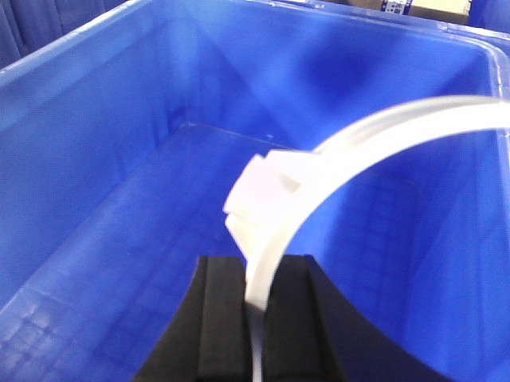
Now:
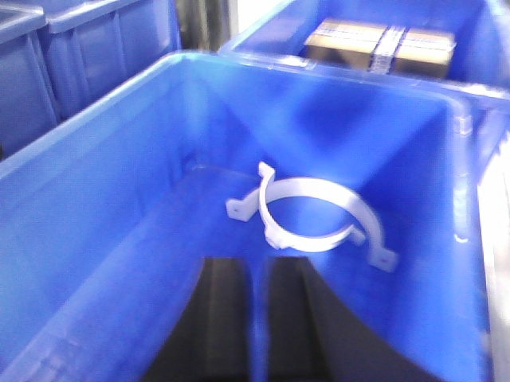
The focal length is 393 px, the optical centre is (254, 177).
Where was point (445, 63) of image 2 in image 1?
[465, 13]
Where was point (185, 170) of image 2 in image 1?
[172, 127]
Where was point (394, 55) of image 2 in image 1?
[409, 3]
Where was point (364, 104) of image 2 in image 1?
[384, 51]
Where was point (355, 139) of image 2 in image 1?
[369, 94]
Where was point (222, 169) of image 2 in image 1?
[215, 127]
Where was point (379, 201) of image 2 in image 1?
[391, 166]
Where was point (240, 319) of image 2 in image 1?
on the gripper
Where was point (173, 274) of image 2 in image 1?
[157, 245]
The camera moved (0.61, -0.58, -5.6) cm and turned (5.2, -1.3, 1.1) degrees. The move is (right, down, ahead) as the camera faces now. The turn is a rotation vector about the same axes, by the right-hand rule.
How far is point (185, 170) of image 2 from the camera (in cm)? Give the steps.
Match in image 1: (172, 127)
Lens distortion: small
With the camera's turn undone = (172, 127) rotated by (-5.2, 1.3, -1.1) degrees = (181, 165)
Shift in y = 165 - 170 = -5 px, too small to triangulate
Depth ≈ 52.5 cm
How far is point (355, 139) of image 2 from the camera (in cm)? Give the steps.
Match in image 1: (369, 94)
Lens distortion: small
With the camera's turn undone = (369, 94) rotated by (-5.2, 1.3, -1.1) degrees = (376, 128)
Shift in x = 376 - 355 = 21 px
Pixels from centre = 376 - 254 = 122 px
Depth = (focal length * move right - pixels from centre * move ahead) / shift = (393 * 0.61 - 122 * (-5.6)) / 21 = (239.73 - (-683.2)) / 21 = 922.93 / 21 = 43.9 cm
